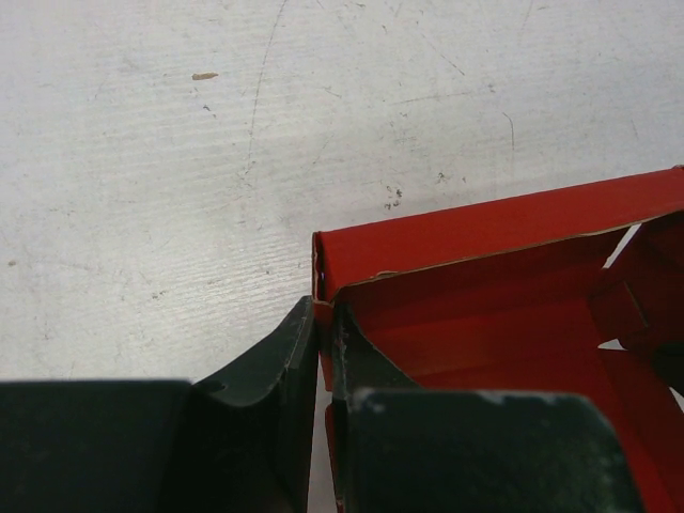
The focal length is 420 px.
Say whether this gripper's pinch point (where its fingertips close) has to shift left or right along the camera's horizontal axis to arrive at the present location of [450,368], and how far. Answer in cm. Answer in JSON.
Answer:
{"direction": "right", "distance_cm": 5.4}

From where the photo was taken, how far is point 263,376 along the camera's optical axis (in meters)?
0.08

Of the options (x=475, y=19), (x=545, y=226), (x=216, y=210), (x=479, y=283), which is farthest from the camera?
(x=475, y=19)

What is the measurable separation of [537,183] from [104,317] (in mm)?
214

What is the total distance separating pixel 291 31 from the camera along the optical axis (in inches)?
8.41

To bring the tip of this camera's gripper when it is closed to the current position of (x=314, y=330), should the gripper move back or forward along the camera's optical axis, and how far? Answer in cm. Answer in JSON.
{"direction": "back", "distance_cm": 3.5}

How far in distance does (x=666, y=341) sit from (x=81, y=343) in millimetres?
241

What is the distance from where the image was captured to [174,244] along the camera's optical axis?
191mm

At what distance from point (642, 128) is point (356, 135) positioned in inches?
6.01

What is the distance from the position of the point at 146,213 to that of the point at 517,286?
169 mm

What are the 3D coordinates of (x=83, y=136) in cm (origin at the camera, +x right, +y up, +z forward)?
(-12.1, 5.9, 19.6)

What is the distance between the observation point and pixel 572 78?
221 mm

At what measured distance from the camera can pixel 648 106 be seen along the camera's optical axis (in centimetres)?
22.2

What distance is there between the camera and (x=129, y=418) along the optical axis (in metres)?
0.03

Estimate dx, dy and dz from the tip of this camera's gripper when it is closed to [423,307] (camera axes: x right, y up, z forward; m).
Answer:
(0.041, -0.003, 0.032)

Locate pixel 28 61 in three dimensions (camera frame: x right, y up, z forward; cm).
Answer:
(-15.0, 9.6, 20.0)

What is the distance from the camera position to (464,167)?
0.21 meters

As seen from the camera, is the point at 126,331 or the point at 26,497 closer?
the point at 26,497

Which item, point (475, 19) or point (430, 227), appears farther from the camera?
point (475, 19)

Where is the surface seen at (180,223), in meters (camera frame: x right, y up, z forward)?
(-0.074, 0.017, 0.193)

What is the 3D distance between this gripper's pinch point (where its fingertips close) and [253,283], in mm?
54

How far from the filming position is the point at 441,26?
0.724 ft

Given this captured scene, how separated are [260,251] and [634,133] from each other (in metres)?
0.20

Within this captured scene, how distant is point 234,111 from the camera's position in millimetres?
204

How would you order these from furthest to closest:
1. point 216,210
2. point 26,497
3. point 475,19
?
point 475,19
point 216,210
point 26,497

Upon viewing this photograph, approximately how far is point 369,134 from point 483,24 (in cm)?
9.1

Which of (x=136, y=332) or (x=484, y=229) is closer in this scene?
(x=484, y=229)
